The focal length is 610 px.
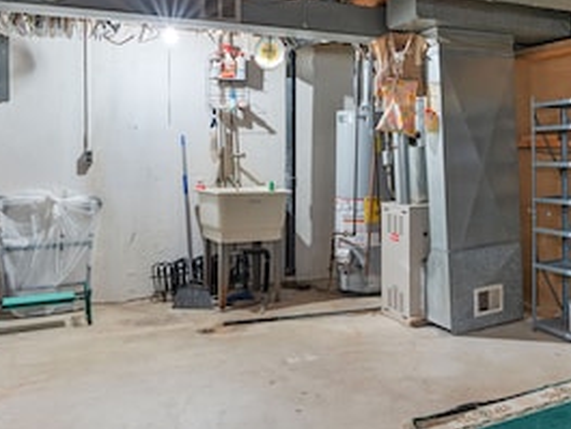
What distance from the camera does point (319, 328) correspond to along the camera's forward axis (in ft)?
16.1

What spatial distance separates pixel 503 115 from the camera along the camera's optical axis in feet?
15.6

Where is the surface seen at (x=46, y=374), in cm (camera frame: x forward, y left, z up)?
(423, 141, -95)

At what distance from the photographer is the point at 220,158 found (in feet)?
20.6

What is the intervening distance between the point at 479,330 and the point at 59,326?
10.8 feet

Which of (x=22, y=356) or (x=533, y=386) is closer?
(x=533, y=386)

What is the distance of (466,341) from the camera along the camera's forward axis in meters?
4.40

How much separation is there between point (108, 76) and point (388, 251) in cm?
304

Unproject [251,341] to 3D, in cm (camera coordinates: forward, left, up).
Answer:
(466, 21, -90)

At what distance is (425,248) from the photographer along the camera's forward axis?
4.89 metres

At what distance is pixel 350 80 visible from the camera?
21.2 feet

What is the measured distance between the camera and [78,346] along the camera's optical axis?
4797 millimetres

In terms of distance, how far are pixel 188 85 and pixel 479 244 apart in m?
3.22

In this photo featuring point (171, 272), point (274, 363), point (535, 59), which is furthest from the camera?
point (171, 272)

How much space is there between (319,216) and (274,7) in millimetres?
2526

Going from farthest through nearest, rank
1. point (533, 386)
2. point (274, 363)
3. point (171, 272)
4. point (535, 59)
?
point (171, 272), point (535, 59), point (274, 363), point (533, 386)

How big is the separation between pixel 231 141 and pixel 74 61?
61.1 inches

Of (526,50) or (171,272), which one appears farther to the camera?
(171,272)

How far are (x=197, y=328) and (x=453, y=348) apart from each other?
200 cm

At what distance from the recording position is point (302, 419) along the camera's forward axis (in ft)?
10.8

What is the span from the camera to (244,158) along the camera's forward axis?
250 inches

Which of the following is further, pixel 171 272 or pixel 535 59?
pixel 171 272

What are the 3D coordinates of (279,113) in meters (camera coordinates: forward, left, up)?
(6.39, 0.03, 1.06)
